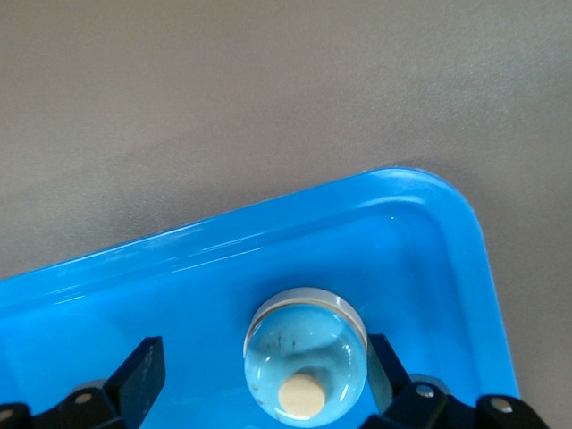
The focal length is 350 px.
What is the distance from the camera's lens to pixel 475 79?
0.159 m

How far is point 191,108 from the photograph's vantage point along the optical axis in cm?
17.6

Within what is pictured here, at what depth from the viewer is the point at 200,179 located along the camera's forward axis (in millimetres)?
182

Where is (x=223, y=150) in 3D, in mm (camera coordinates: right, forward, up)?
(-33, 178, 34)

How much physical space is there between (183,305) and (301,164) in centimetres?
10.0

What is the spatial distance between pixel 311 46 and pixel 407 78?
0.048 meters

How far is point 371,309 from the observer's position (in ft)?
0.586

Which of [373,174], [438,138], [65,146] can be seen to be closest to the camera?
[373,174]

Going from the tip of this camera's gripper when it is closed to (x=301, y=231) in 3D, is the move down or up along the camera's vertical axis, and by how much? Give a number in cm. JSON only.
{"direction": "up", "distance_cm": 5.3}

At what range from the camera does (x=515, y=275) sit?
0.563 ft

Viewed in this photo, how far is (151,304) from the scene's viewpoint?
19.2 centimetres

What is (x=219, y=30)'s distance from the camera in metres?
0.168

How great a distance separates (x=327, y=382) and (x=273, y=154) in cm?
10.9

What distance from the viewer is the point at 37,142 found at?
0.616 feet

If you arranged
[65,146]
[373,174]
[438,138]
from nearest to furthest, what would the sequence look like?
[373,174]
[438,138]
[65,146]

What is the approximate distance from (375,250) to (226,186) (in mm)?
83

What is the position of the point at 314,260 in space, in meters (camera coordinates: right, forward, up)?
(0.013, 0.178, -0.023)

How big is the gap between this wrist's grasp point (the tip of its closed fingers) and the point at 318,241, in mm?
55

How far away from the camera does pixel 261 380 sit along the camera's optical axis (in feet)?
0.496

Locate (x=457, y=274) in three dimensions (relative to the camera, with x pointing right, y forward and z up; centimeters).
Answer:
(7.0, 14.3, -2.4)

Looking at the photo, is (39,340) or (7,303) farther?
(39,340)

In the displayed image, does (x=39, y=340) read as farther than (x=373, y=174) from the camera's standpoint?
Yes

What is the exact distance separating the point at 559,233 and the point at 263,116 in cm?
15.6

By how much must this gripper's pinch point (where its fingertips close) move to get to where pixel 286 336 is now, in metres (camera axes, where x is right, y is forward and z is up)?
(0.010, -0.012, 0.007)

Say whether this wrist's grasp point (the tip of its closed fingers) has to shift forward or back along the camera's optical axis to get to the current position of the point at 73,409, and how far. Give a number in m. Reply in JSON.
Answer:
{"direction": "back", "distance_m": 0.066}

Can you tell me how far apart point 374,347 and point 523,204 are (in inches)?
4.04

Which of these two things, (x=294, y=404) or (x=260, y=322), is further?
(x=260, y=322)
